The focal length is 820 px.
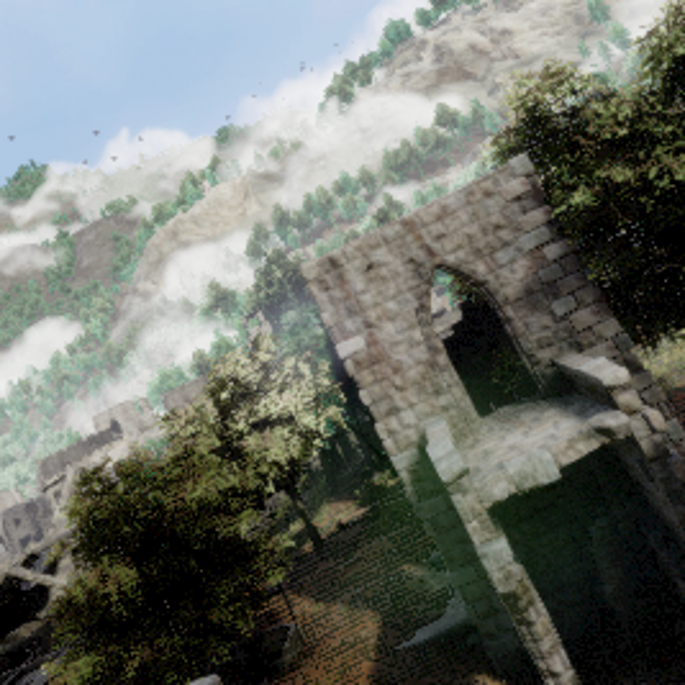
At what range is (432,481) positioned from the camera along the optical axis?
2054 centimetres

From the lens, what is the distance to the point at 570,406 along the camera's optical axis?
18.1 m

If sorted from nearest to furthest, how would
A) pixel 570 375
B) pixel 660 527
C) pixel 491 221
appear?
pixel 660 527, pixel 570 375, pixel 491 221

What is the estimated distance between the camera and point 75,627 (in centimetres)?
1958

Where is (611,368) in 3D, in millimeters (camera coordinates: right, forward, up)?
(4624, 15798, -346)

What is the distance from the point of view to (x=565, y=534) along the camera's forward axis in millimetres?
20389

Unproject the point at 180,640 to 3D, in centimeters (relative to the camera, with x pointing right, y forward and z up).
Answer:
(-381, 1920, -667)

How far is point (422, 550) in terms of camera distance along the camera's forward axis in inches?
1142

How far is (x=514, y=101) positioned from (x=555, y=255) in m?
4.05

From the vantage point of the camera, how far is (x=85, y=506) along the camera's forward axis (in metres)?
19.1

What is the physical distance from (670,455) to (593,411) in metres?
1.60

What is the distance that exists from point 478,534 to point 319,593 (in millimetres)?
15576

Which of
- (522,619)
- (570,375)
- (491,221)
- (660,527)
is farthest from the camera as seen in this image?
(491,221)

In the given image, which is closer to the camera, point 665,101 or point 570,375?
point 570,375

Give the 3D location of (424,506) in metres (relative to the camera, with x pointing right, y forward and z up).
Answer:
(1.74, 20.56, -3.75)

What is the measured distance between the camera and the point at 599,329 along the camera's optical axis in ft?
65.9

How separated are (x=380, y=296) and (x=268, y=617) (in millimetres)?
13920

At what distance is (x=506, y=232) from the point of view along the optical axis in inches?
796

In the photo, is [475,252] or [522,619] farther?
[475,252]

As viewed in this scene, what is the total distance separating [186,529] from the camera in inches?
763

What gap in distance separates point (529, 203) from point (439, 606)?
11517 millimetres

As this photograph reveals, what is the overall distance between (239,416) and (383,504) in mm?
6396
